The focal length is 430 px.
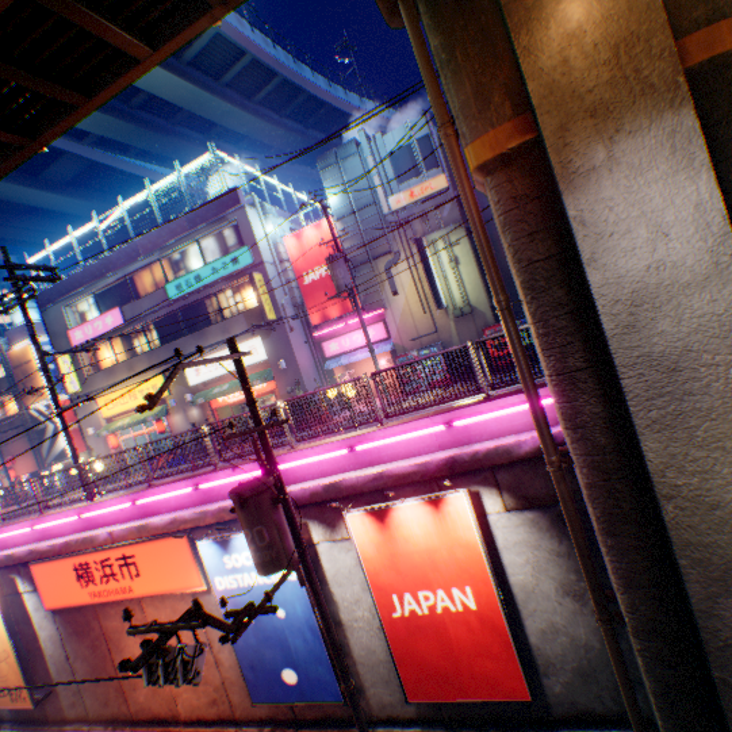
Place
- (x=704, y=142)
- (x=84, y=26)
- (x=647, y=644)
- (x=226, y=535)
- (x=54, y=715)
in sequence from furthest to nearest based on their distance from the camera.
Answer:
(x=54, y=715) → (x=226, y=535) → (x=84, y=26) → (x=647, y=644) → (x=704, y=142)

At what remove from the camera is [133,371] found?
2551 cm

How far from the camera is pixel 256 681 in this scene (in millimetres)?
10734

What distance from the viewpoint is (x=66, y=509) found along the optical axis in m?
13.6

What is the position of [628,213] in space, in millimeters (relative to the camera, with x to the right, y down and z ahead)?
(3149, -1842, 5283)

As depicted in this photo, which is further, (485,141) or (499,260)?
(499,260)

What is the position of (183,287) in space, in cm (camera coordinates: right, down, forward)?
(-1005, -432, 2351)

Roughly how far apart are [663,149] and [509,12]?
8.24 ft

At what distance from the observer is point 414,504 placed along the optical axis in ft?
28.9

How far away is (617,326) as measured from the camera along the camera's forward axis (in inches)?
216

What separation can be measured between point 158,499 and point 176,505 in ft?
2.02

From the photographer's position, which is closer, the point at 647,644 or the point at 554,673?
the point at 647,644

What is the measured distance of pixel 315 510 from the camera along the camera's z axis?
1028cm

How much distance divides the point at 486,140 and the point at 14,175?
4297 cm

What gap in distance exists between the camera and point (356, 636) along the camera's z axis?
10.5m

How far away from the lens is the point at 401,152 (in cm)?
2095

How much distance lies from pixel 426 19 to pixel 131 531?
44.1 ft

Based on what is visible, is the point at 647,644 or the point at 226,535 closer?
the point at 647,644

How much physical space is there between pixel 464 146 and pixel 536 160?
102 cm

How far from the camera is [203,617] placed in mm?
5527

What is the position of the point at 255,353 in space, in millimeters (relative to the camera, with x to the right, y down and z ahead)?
(-5939, -663, 22921)

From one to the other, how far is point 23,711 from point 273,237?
21913mm

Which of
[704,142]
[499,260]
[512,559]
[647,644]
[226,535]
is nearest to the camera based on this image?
[704,142]
